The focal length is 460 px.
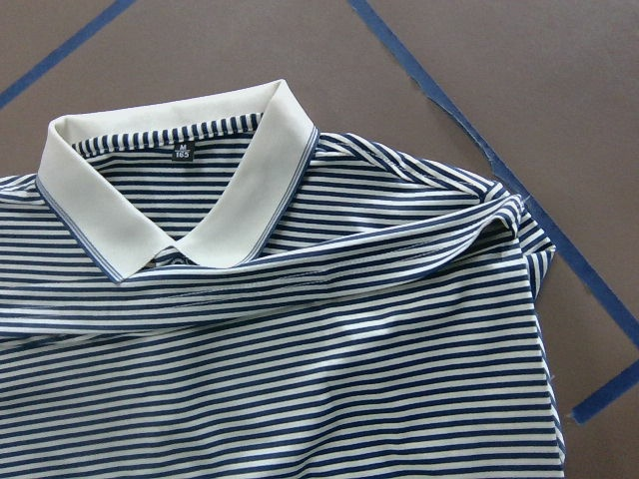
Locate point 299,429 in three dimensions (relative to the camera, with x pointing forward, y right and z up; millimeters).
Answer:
(267, -13, -111)

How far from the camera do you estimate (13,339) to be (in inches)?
11.48

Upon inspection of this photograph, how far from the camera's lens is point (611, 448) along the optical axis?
0.874 feet

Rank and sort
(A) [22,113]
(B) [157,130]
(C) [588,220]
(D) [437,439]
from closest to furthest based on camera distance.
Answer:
(D) [437,439], (C) [588,220], (B) [157,130], (A) [22,113]

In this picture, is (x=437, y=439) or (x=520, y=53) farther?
(x=520, y=53)

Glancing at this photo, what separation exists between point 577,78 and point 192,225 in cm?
26.3

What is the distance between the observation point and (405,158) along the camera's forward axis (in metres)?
0.29

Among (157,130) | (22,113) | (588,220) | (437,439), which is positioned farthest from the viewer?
(22,113)

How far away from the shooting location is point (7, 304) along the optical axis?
294mm

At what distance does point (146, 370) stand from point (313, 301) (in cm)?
11.1

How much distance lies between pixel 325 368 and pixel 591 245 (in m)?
0.18

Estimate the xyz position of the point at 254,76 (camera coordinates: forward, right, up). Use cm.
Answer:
(31.5, -4.6, 11.0)

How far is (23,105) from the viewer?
0.33 m

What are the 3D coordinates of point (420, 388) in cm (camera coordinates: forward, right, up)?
(26.7, 5.8, -8.7)

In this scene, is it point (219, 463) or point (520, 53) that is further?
point (520, 53)

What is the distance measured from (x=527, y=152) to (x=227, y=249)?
198 millimetres

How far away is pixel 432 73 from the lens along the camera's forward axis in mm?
303

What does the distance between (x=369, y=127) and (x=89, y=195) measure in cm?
18.6

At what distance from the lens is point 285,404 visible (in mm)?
271

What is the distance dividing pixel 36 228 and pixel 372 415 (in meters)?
0.25

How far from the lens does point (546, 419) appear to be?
250 mm

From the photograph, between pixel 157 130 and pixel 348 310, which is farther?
pixel 157 130

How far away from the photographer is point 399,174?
29.1cm
